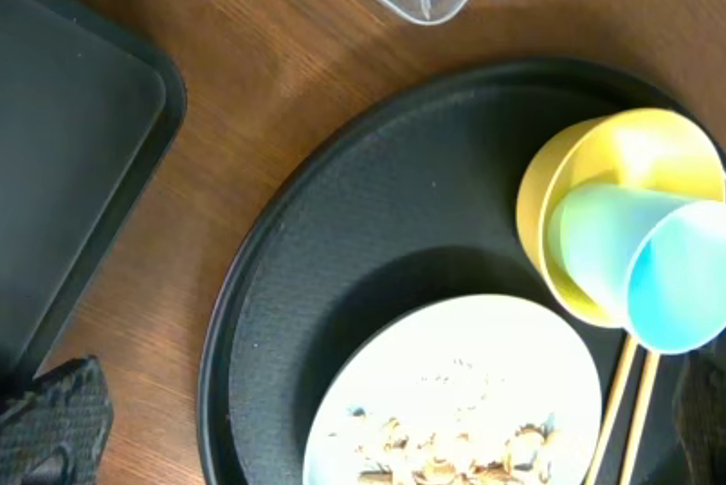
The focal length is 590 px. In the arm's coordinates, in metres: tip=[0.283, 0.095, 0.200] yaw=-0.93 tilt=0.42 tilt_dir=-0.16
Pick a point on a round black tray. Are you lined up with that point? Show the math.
Round black tray: pixel (382, 237)
Going straight down, the gripper lands at: (266, 177)
Gap right in the picture: about 0.061 m
Gap up in the picture: about -0.035 m
Picture right, in the arm's axes = (cos(yaw), sin(yaw)) = (cos(-0.93), sin(-0.93)) = (0.598, -0.802)
Picture up, in the arm's axes = (-sin(yaw), cos(yaw)) = (0.802, 0.598)
Move = gap right * picture right + gap up * picture up = 0.061 * (0.598, -0.802) + (-0.035) * (0.802, 0.598) = (0.008, -0.070) m
Target = tip + move = (0.283, 0.095) + (0.008, -0.070) = (0.291, 0.025) m
Distance to move = sqrt(0.008^2 + (-0.070)^2) = 0.070 m
Lined up (within 0.02 m)? 0.070 >= 0.02, so no
